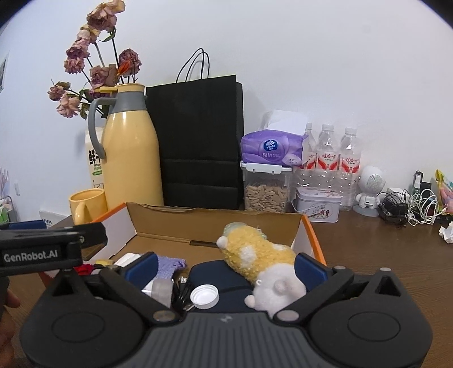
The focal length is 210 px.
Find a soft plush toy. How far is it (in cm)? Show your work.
Location: (266, 263)
Endpoints: (241, 275), (292, 250)
Apparent span = √((292 - 241)² + (275 - 250)²) = 57 px
Real span ≈ 6.7 cm
Depth = focal length · real span / apparent span = 210 · 6.7 / 57 = 24.7 cm
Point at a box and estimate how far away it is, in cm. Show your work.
Location: (266, 183)
Endpoints: (244, 185), (290, 190)
Apparent span = √((290 - 244)² + (190 - 185)²) = 46 px
Real span ≈ 10.5 cm
Depth = focal length · real span / apparent span = 210 · 10.5 / 46 = 47.9 cm
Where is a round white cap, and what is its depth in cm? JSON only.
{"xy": [205, 295], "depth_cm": 20.3}
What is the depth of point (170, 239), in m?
0.377
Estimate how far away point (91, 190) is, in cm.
45.1
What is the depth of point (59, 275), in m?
0.065
